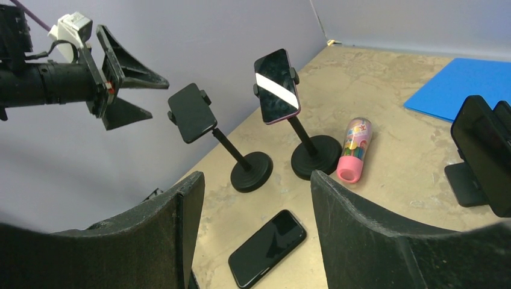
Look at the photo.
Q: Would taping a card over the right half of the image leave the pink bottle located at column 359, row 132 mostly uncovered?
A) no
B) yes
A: A
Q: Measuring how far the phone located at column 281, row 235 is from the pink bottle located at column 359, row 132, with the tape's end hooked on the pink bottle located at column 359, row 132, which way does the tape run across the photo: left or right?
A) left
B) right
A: A
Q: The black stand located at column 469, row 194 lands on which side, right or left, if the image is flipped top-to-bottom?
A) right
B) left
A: A
